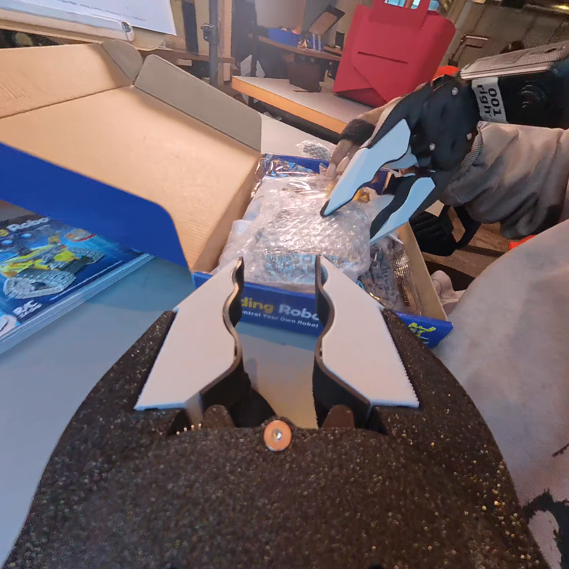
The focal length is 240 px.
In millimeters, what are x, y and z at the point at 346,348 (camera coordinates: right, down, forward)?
(20, 21, 78)

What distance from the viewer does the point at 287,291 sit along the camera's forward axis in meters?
0.201

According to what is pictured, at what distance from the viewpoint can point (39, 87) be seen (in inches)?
10.34

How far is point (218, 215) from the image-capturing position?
265 mm

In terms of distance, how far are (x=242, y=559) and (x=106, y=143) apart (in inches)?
14.25

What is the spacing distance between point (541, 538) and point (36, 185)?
357mm

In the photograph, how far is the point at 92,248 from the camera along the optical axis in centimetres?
25.2

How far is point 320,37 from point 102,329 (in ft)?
13.482

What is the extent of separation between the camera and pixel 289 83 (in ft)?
3.154

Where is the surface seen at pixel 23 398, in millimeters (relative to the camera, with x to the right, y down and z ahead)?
(-182, 79, 167)

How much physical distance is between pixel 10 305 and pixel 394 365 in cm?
28.1

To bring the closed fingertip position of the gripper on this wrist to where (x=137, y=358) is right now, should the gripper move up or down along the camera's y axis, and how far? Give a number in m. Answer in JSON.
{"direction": "down", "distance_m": 0.037}

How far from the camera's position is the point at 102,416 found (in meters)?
0.059

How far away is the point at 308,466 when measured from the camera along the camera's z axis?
4.7 centimetres

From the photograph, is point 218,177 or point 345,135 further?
point 218,177

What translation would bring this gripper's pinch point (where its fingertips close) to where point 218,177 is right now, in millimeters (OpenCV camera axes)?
(-87, -127, 162)

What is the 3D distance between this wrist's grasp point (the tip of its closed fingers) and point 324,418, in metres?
0.133

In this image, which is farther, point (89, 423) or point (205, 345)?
point (205, 345)

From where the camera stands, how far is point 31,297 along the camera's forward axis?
201mm

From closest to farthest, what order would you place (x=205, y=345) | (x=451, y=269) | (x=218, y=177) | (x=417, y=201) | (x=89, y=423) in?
1. (x=89, y=423)
2. (x=205, y=345)
3. (x=417, y=201)
4. (x=218, y=177)
5. (x=451, y=269)

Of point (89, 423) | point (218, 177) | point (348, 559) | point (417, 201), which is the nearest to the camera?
point (348, 559)

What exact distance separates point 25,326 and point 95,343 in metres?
0.050

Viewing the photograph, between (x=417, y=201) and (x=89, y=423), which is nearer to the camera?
(x=89, y=423)

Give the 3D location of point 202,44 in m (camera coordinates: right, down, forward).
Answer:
(-0.674, -1.977, 1.970)

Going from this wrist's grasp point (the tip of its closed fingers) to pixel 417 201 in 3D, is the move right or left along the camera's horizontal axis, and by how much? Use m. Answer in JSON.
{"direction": "right", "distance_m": 0.132}

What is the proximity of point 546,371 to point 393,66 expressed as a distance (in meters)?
1.108

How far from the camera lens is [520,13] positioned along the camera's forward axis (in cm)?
429.2
